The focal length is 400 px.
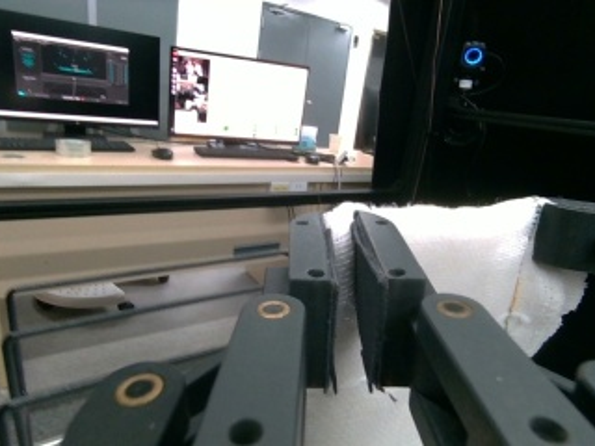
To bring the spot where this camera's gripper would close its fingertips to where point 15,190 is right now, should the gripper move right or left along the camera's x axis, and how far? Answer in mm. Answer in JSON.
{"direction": "left", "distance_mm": 788}

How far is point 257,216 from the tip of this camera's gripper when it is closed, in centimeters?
151.8

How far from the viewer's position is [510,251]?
6.01 inches

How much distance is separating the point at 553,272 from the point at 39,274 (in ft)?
4.623

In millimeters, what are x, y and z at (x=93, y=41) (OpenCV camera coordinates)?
(-732, -652, 1430)

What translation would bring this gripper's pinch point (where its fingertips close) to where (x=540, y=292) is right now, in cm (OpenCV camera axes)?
(8.4, 2.1, 4.4)

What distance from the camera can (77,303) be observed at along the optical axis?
1.636m

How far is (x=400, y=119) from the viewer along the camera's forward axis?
1470 mm

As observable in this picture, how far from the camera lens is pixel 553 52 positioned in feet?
4.131

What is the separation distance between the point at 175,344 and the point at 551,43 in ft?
5.545

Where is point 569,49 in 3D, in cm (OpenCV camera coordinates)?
(82.9, -52.9, 121.9)

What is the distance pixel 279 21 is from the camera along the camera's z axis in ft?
14.790

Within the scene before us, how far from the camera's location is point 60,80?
141.2 centimetres

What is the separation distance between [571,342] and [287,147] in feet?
4.422

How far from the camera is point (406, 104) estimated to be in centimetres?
145.7

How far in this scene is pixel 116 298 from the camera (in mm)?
1697

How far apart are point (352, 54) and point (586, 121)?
14.799 ft

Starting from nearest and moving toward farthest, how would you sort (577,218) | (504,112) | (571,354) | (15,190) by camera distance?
(577,218) < (15,190) < (571,354) < (504,112)

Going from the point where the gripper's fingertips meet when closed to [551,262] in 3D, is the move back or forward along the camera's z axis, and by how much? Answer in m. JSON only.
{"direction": "forward", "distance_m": 0.036}

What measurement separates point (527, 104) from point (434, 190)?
0.429 m

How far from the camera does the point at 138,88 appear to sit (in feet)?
5.107

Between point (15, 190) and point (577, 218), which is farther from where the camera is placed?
point (15, 190)

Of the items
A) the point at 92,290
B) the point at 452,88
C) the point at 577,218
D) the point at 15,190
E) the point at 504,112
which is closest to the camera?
the point at 577,218

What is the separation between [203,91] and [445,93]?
94.9 centimetres

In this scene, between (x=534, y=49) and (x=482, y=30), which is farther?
(x=482, y=30)

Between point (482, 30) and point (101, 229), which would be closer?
point (101, 229)

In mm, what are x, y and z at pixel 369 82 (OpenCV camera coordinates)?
(965, -1895, 5426)
